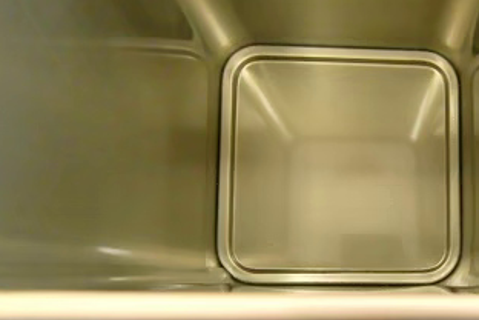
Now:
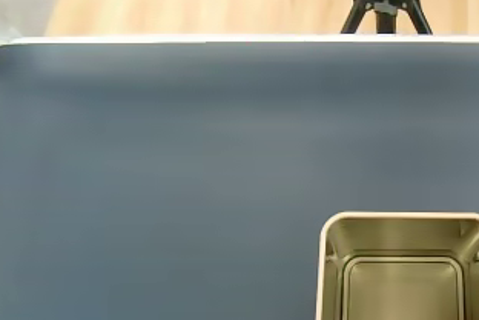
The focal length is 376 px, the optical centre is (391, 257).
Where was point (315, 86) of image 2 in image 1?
out of view
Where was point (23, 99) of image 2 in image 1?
out of view
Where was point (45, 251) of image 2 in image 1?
out of view
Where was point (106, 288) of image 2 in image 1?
out of view
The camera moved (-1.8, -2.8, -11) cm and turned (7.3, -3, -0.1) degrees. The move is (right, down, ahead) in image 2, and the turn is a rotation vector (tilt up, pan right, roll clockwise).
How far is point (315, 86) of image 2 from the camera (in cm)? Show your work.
Same point in image 1: out of view, so can't triangulate
Estimated depth ≈ 27.0 cm
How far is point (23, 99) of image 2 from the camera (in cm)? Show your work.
Same point in image 1: out of view, so can't triangulate
Estimated depth ≈ 26.6 cm
